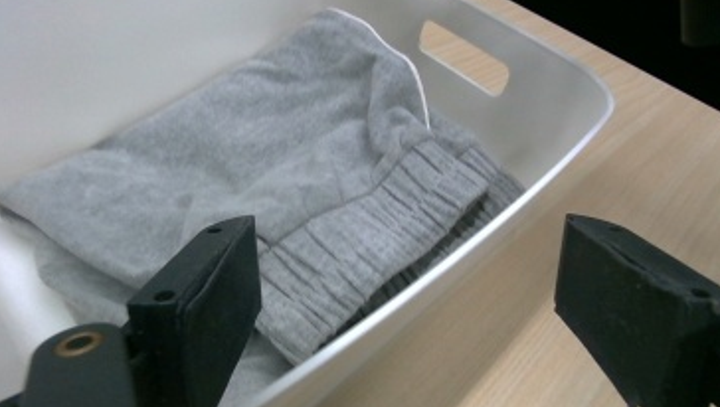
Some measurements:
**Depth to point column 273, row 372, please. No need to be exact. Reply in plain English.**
I'd say 17 cm.

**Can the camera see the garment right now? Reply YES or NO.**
YES

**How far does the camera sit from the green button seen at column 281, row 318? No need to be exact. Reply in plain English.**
I can't tell, because I don't see any green button.

